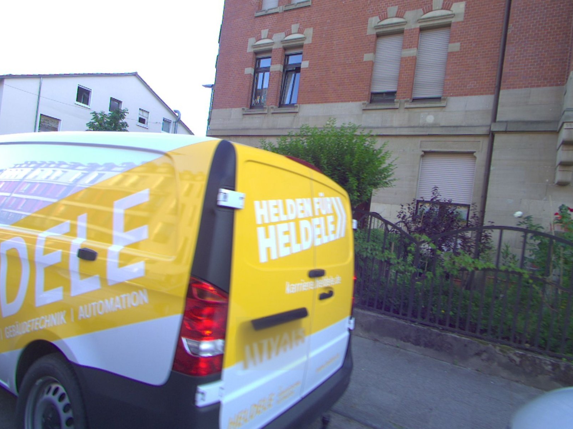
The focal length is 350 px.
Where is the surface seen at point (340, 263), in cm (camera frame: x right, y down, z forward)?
(38, 33, 244)

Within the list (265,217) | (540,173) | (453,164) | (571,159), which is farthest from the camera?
(453,164)

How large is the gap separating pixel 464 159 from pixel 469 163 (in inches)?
6.4

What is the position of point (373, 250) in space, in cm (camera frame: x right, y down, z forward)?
(118, 47, 473)

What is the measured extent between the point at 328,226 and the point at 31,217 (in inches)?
70.2

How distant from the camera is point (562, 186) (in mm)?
8261

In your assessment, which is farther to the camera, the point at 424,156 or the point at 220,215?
the point at 424,156

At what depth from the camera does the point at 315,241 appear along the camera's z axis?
2.10 meters

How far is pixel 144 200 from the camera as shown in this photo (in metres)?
1.56

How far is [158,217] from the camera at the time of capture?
1.67 meters

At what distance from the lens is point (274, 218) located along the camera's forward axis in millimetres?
1776

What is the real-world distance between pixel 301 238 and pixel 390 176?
323cm

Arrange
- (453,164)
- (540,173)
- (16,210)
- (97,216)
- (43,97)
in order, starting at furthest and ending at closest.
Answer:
1. (43,97)
2. (453,164)
3. (540,173)
4. (16,210)
5. (97,216)

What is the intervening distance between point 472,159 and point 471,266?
677cm

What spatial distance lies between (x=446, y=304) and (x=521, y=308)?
807mm

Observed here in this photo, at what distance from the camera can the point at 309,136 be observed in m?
5.08

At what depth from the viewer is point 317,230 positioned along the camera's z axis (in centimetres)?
217

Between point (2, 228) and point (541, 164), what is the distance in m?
10.3

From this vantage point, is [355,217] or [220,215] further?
[355,217]

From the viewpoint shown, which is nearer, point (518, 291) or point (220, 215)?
point (220, 215)

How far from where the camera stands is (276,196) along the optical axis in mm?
1750

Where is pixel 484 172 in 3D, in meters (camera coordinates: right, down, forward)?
(5.35, -1.08, 9.40)

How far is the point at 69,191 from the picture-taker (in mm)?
2030
